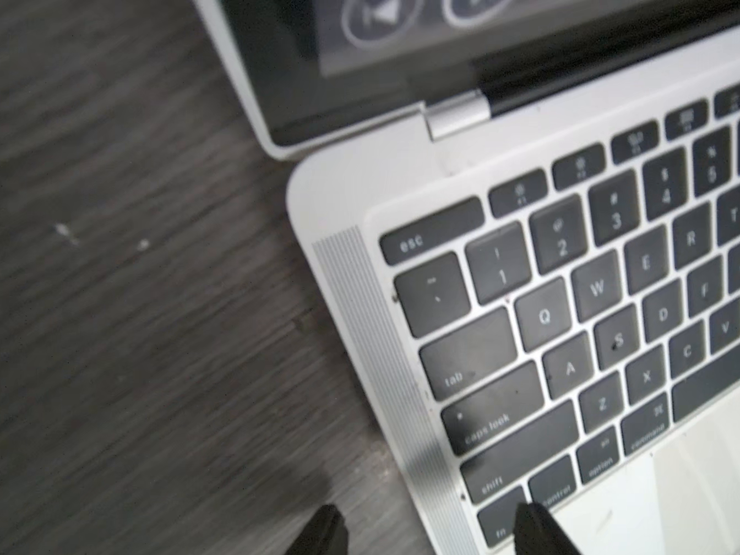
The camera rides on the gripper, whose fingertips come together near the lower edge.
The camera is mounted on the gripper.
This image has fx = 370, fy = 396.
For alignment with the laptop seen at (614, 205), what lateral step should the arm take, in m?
right by 0.053

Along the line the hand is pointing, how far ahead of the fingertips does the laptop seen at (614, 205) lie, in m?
0.043

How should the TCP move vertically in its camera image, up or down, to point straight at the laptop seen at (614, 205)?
up

